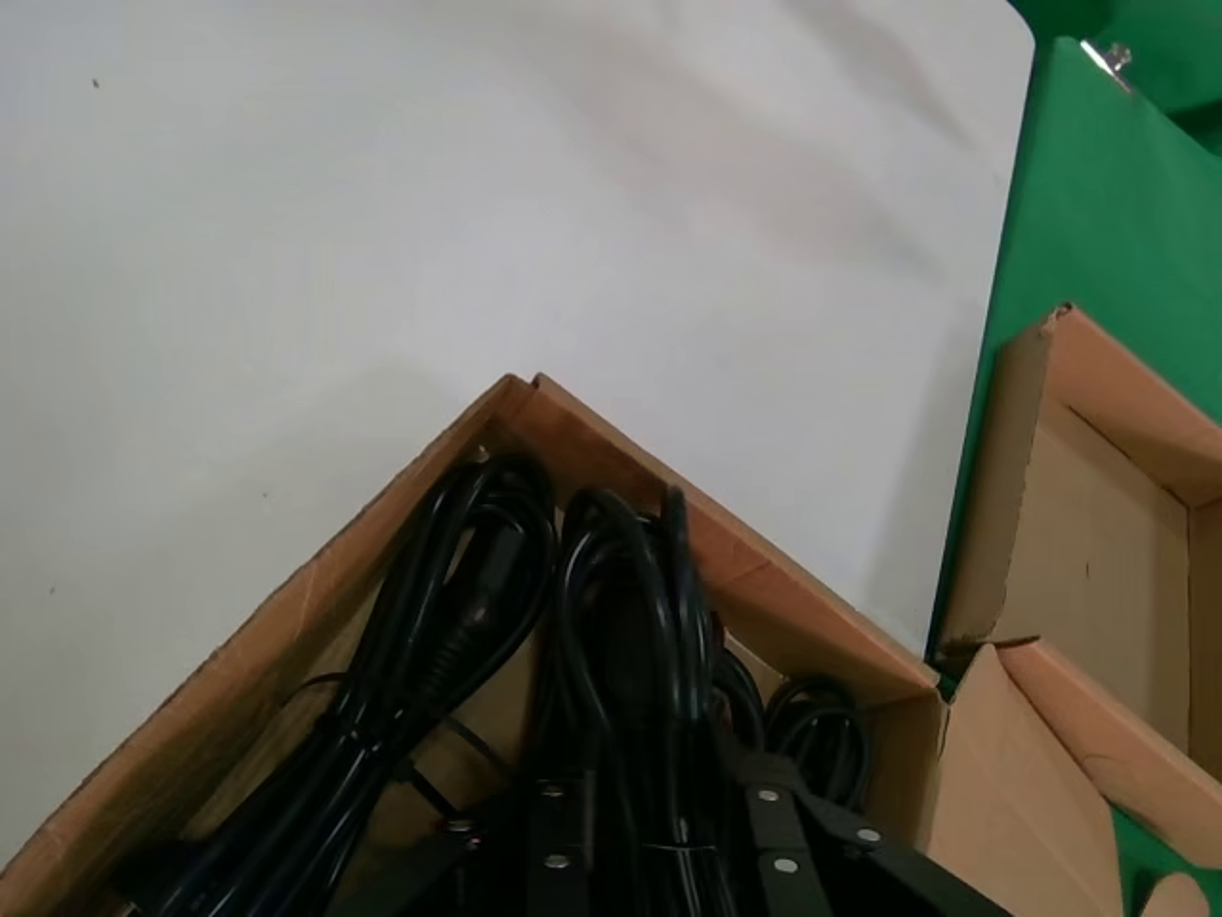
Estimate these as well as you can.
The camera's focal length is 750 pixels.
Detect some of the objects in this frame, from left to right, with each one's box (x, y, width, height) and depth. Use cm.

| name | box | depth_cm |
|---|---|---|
| brown cardboard box | [0, 376, 943, 539] | 19.4 |
| brown cardboard box | [928, 640, 294, 277] | 31.2 |
| brown cardboard box | [941, 308, 281, 468] | 44.0 |

